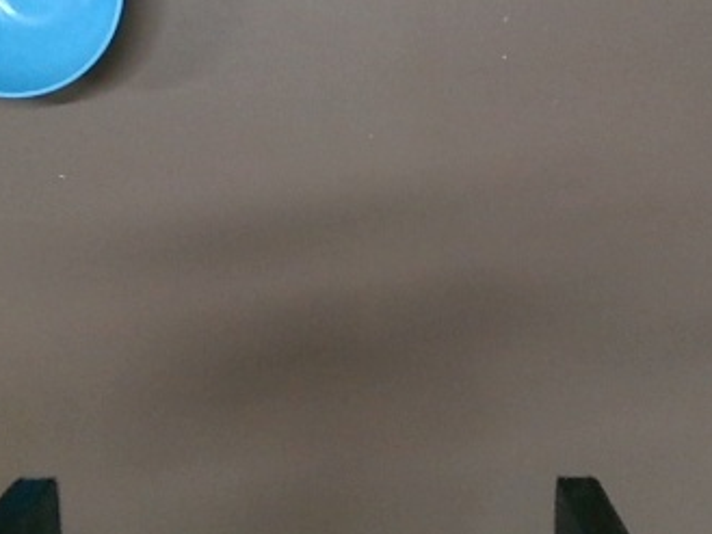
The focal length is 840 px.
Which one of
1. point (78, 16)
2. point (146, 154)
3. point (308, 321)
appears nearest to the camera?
point (78, 16)

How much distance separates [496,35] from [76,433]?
0.401 m

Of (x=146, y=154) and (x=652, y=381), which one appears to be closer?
(x=146, y=154)

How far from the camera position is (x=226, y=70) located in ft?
1.766

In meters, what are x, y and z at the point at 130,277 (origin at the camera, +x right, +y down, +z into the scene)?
(-0.153, 0.007, 0.577)

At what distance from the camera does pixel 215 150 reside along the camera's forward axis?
55.3 centimetres

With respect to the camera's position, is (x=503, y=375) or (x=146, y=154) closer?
(x=146, y=154)

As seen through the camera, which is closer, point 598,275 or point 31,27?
point 31,27

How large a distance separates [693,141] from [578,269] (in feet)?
0.383

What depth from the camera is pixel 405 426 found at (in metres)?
0.615

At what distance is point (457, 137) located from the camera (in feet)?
1.823

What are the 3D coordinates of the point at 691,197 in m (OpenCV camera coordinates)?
(0.231, -0.048, 0.573)

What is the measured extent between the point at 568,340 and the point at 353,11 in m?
0.273

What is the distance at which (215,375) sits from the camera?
0.599 meters

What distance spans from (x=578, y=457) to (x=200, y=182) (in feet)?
1.105

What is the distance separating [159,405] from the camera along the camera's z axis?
0.604 meters

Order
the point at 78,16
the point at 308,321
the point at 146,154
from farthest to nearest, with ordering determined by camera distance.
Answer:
the point at 308,321
the point at 146,154
the point at 78,16

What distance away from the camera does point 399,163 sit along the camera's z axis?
1.836ft

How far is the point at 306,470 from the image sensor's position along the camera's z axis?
0.622m

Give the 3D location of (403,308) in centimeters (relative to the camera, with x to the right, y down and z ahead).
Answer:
(3.3, 2.8, 58.9)

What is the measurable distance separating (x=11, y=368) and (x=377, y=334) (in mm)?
255

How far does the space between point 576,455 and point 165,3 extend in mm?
429

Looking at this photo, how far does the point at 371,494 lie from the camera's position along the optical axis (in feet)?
2.063
